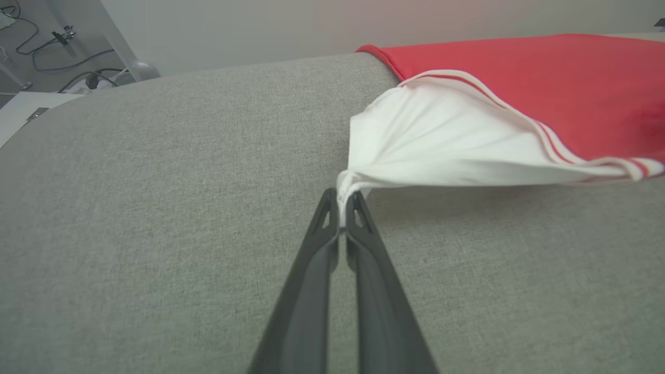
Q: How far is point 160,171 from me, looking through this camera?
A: 7.1 inches
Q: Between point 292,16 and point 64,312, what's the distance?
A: 18.6 inches
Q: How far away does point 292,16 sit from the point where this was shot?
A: 17.0 inches
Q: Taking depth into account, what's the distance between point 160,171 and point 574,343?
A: 10.6 inches
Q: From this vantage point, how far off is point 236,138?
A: 7.7 inches
